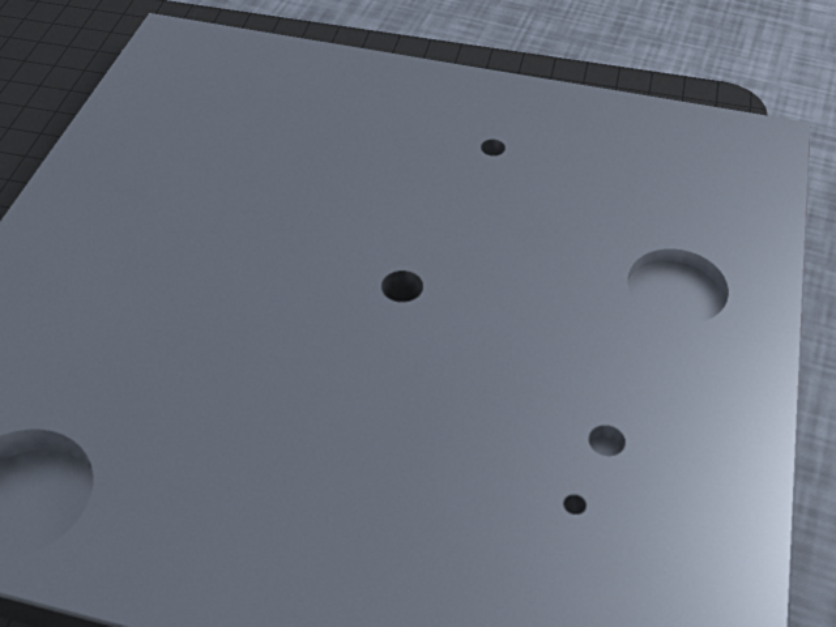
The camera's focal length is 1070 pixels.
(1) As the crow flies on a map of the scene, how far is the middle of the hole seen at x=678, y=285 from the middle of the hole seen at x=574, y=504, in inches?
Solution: 2.5 inches.
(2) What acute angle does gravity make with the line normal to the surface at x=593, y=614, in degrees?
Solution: 0 degrees.
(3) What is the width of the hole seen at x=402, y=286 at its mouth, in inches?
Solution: 0.4 inches.
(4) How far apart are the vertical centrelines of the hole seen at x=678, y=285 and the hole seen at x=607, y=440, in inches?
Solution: 1.9 inches.
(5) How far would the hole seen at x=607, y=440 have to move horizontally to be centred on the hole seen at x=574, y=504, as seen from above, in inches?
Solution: 0.7 inches.
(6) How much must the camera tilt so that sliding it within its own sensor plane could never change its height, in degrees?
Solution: 40 degrees.
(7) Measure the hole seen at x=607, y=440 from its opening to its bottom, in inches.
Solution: 0.2 inches.
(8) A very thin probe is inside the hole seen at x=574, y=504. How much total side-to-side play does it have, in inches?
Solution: 0.2 inches.
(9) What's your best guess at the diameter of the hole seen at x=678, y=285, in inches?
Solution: 0.9 inches.
